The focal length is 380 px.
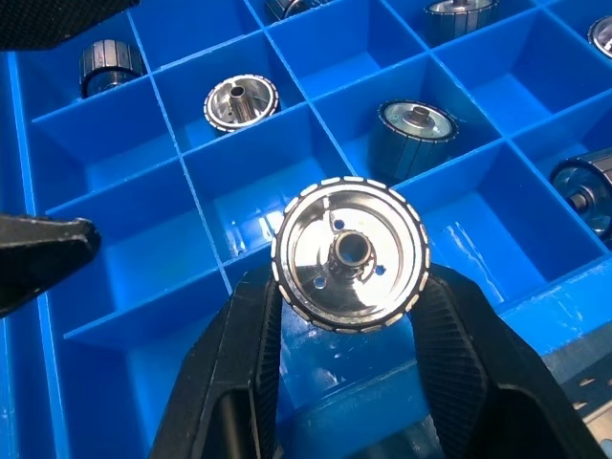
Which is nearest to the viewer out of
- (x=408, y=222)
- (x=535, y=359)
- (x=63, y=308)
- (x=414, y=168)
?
(x=535, y=359)

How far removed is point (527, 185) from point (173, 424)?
13.2 cm

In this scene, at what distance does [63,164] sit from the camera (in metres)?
0.17

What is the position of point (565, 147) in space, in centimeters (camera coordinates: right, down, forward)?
(11.4, -3.6, 16.1)

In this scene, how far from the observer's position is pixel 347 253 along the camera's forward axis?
89mm

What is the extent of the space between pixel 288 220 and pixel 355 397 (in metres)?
0.05

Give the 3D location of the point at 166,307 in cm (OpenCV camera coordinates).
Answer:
(-4.5, 2.5, 12.7)

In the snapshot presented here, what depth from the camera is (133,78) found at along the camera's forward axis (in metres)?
0.18

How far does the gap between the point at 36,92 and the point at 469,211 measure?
0.20m

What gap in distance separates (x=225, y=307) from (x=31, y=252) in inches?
1.38

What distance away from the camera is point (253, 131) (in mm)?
150

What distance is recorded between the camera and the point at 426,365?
3.28 inches

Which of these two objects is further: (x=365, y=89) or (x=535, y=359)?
(x=365, y=89)

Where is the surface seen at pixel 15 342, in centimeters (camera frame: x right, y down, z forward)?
(-7.7, 3.0, 10.2)

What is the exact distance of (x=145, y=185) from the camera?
148 mm

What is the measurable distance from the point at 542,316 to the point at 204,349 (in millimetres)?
89

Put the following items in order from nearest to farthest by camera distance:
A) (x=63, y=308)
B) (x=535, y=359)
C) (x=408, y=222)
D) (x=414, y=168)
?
(x=535, y=359) < (x=408, y=222) < (x=63, y=308) < (x=414, y=168)

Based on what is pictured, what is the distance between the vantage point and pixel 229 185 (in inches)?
6.69

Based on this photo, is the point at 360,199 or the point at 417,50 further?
the point at 417,50

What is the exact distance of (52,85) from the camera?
0.19 meters

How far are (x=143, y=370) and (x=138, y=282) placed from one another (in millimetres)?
37

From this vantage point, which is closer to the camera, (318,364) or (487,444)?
(487,444)

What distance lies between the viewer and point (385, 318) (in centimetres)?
8.3
